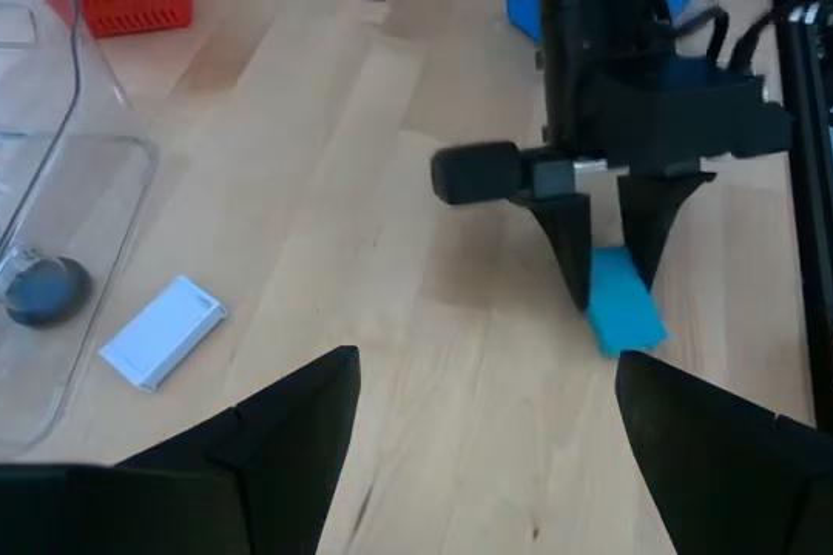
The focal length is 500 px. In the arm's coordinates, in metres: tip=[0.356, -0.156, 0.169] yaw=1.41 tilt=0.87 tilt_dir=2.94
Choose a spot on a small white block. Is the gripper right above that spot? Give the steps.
Small white block: pixel (176, 321)
Spot straight below the gripper: (447, 483)
Error right in the picture ~ -0.157 m
Error up in the picture ~ 0.085 m
Picture right, in the arm's axes = (cos(yaw), sin(yaw)) = (cos(1.41), sin(1.41)) = (0.160, 0.987)
Picture up, in the arm's axes = (-sin(yaw), cos(yaw)) = (-0.987, 0.160)
Move = error right * picture right + error up * picture up = -0.157 * (0.160, 0.987) + 0.085 * (-0.987, 0.160) = (-0.109, -0.141) m
New position = tip + move = (0.356, -0.156) + (-0.109, -0.141) = (0.247, -0.297) m
Distance to move = sqrt((-0.109)**2 + (-0.141)**2) = 0.178 m
Lined up (within 0.02 m)? 0.178 >= 0.02, so no
